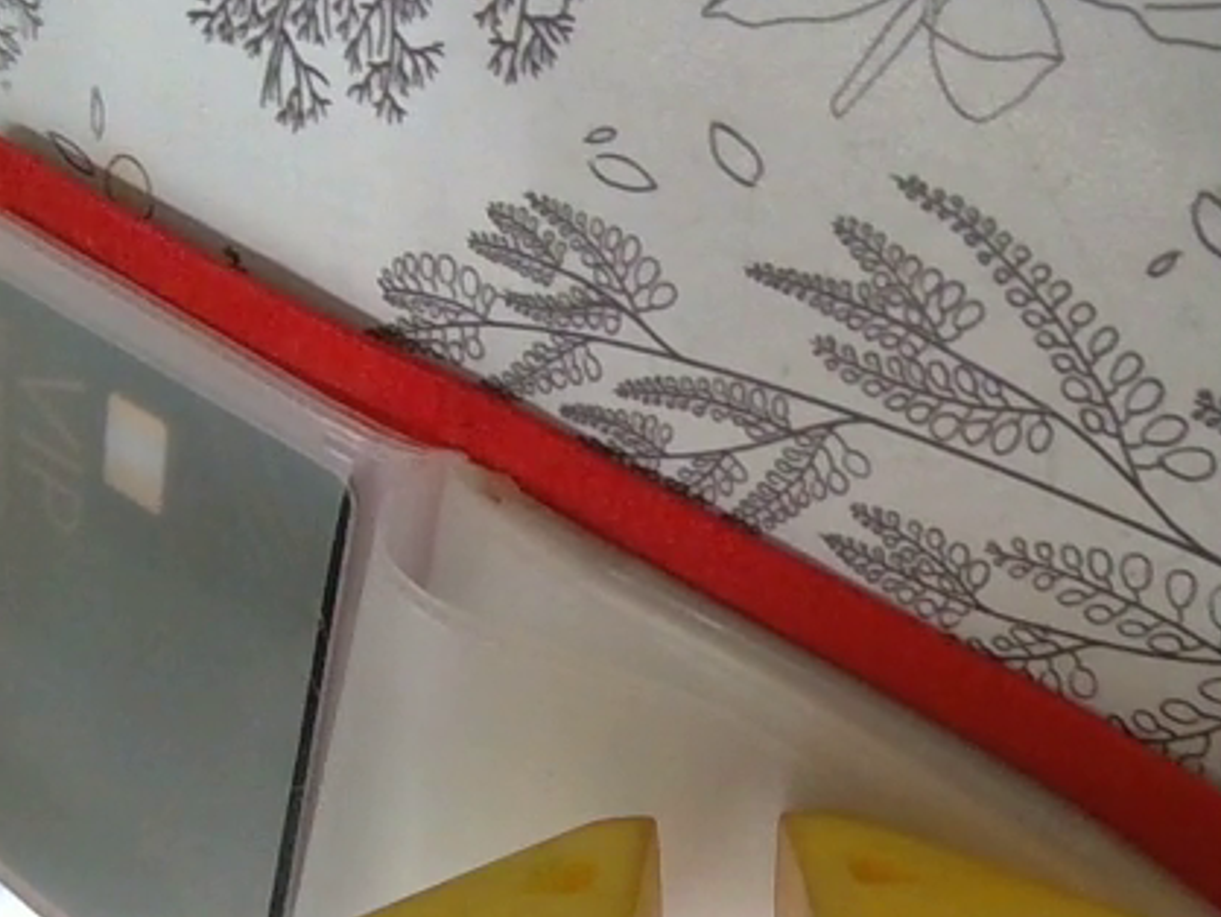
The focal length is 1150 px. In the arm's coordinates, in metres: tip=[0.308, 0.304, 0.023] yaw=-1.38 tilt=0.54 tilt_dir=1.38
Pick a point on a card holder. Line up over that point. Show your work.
Card holder: pixel (725, 565)
Spot straight below the gripper: (751, 833)
Gap right in the picture ≈ -0.004 m
Gap up in the picture ≈ 0.023 m
Picture right, in the arm's axes = (cos(yaw), sin(yaw)) = (cos(-1.38), sin(-1.38)) = (0.190, -0.982)
Picture up, in the arm's axes = (-sin(yaw), cos(yaw)) = (0.982, 0.190)
Move = gap right × picture right + gap up × picture up = -0.004 × (0.190, -0.982) + 0.023 × (0.982, 0.190) = (0.022, 0.008) m
Goal = tip + move = (0.308, 0.304) + (0.022, 0.008) = (0.330, 0.312) m
Length of the move = √(0.022² + 0.008²) = 0.023 m
Lined up already (within 0.02 m)? 0.023 ≥ 0.02, so no
